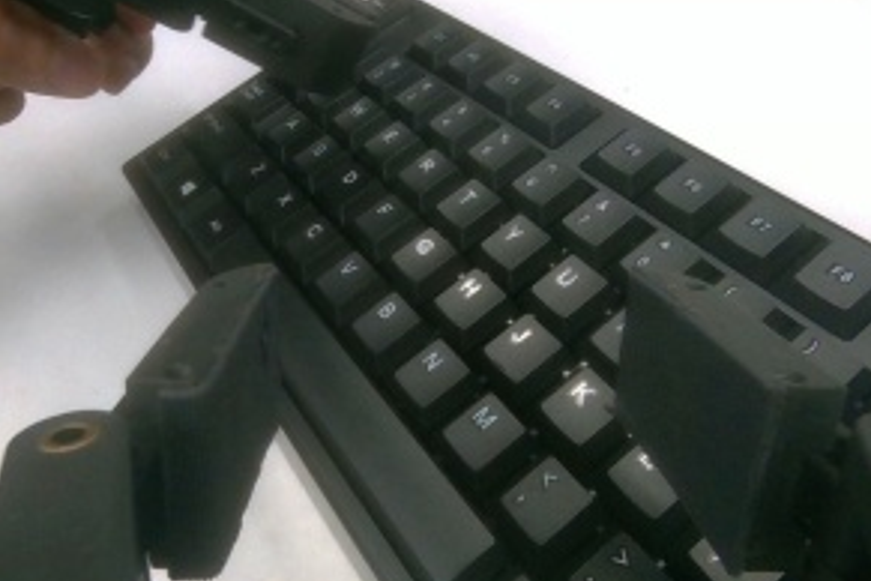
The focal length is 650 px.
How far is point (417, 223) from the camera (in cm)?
18.0
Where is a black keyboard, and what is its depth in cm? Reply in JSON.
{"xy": [459, 196], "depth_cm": 17.8}
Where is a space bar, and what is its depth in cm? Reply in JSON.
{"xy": [438, 534], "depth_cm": 13.0}
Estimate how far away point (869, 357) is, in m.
0.129
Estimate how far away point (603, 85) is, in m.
0.222
